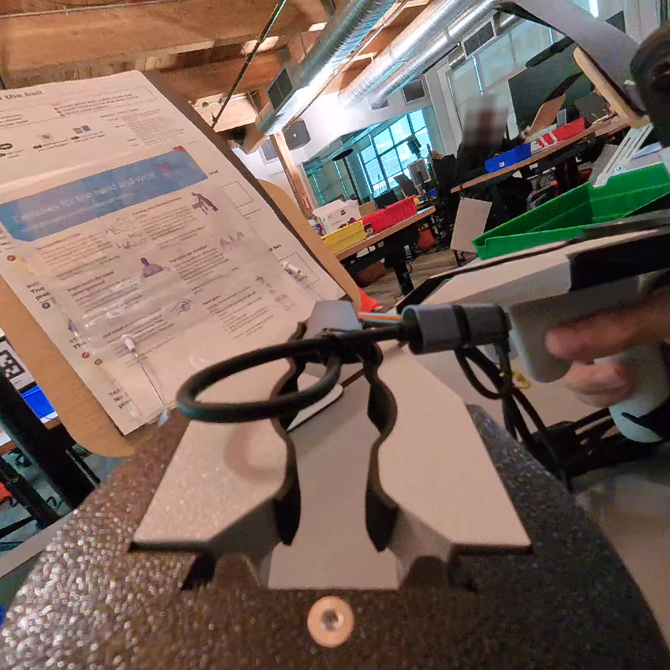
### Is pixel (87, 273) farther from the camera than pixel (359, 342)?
yes

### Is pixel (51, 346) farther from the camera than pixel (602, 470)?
yes

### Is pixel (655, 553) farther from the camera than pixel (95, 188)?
no

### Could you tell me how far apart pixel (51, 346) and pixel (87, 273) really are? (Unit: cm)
8.2

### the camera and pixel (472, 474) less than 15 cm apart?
yes

